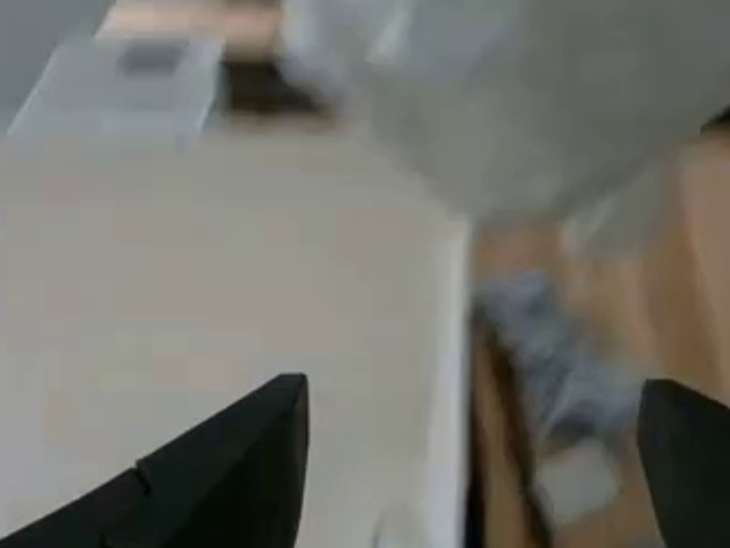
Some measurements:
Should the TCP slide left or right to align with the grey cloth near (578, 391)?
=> Right
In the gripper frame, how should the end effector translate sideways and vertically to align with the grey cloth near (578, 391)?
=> Right: 9.3 cm and down: 16.0 cm
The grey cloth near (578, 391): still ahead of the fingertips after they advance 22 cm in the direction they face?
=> Yes
